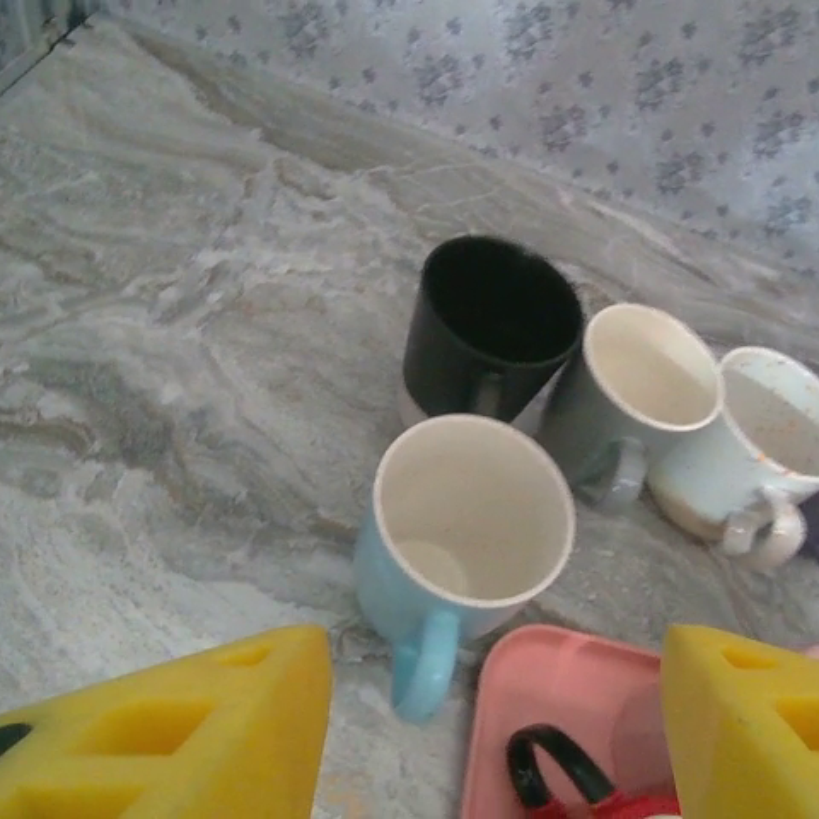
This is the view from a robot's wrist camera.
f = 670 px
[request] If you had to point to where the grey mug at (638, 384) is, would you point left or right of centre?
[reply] Right.
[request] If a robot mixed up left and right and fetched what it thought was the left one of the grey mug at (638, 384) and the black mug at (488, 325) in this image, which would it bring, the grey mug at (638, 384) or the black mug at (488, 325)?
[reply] The grey mug.
